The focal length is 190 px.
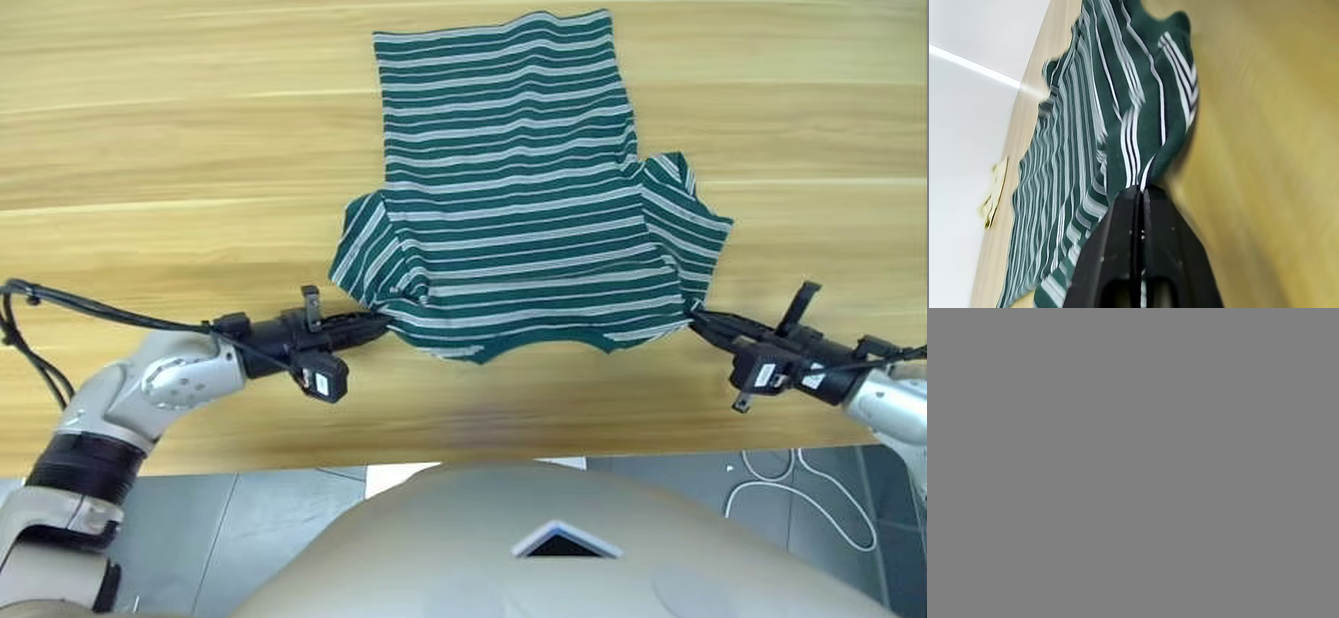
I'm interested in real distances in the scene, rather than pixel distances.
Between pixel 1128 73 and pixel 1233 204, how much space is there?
0.390 feet

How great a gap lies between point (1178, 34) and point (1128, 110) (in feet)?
0.18

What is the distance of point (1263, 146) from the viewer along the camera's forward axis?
81mm

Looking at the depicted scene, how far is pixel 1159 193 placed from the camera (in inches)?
3.37

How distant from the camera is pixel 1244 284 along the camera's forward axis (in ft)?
0.25

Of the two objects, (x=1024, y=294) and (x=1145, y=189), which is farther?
(x=1024, y=294)

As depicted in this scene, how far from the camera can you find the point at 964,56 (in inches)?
30.97

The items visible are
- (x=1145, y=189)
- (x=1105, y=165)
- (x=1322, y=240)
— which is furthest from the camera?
(x=1105, y=165)

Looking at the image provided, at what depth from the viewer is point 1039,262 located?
0.23 metres

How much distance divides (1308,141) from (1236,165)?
0.03m

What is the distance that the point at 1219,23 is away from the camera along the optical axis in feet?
0.36

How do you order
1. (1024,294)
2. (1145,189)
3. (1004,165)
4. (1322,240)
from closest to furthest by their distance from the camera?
(1322,240), (1145,189), (1024,294), (1004,165)

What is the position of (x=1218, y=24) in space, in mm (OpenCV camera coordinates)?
(46, -81, 110)

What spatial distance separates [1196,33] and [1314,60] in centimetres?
7.0

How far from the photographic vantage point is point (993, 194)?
61.2 cm

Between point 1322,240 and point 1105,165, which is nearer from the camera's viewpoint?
point 1322,240

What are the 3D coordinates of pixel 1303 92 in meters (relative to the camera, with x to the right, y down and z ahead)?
(0.064, -0.029, 0.074)

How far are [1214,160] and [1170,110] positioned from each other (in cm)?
3.9

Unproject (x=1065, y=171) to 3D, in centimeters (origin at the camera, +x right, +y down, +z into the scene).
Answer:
(-7.9, 0.4, 21.5)

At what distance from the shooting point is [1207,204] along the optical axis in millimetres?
92

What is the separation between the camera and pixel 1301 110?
0.242ft

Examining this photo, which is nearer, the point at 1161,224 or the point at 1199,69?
the point at 1161,224

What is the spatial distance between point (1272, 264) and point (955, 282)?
0.82 meters
